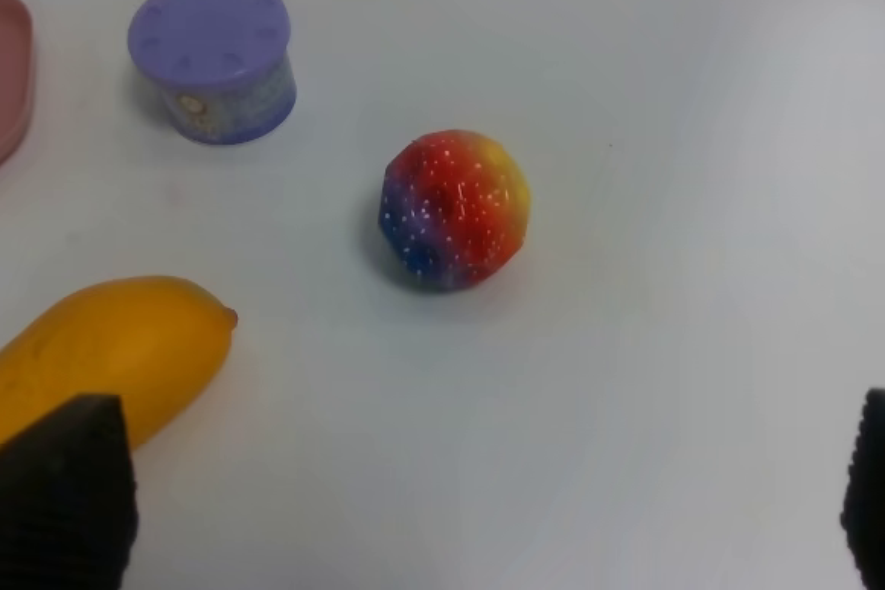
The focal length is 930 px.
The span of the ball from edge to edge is 6.4 centimeters.
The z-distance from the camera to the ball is 38.1 centimeters.
